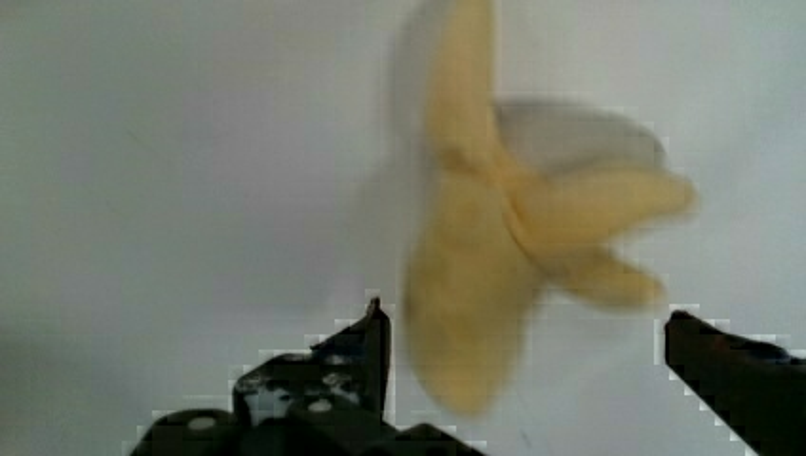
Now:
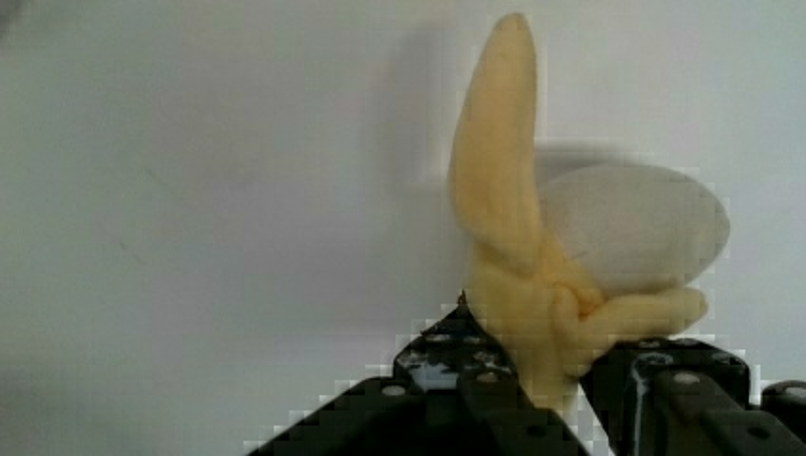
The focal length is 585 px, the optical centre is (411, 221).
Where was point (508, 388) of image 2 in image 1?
on the gripper
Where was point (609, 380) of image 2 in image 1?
on the gripper
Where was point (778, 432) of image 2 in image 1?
on the gripper
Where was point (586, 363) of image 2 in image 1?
moved
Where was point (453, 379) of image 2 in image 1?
on the gripper
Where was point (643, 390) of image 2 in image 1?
on the gripper
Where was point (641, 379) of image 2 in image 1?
on the gripper
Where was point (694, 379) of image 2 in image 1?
on the gripper
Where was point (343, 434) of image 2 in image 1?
on the gripper
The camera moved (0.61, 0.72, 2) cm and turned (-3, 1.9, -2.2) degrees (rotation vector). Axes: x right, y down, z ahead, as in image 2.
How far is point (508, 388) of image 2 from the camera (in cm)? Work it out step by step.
Same point in image 1: it moves with the camera, so can't triangulate
Depth by eye ≈ 11.0 cm
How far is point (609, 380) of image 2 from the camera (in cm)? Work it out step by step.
Same point in image 1: it moves with the camera, so can't triangulate
Depth by eye ≈ 14.4 cm
